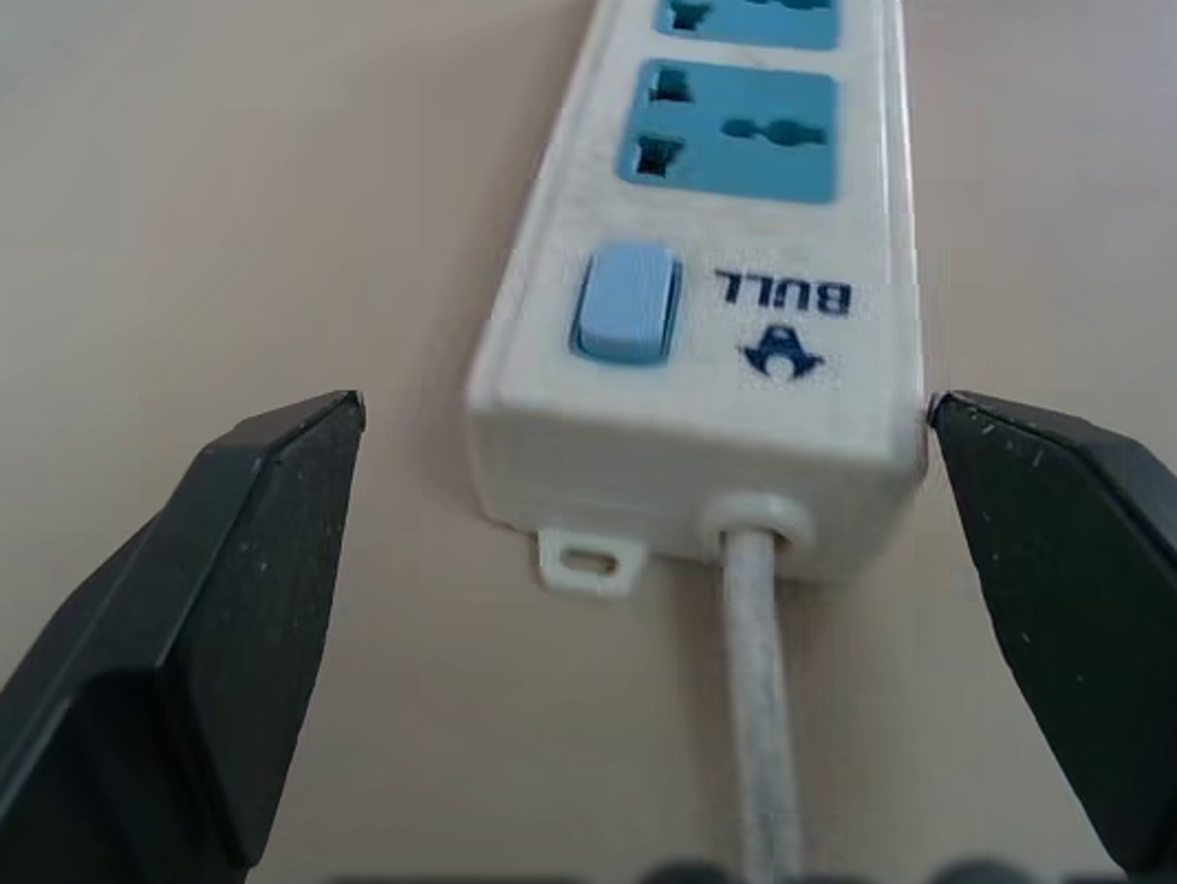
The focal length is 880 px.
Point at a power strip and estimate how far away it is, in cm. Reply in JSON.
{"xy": [697, 364], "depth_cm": 10.9}
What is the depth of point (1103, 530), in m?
0.071
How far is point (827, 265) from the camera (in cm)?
11.9
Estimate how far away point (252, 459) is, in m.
0.075
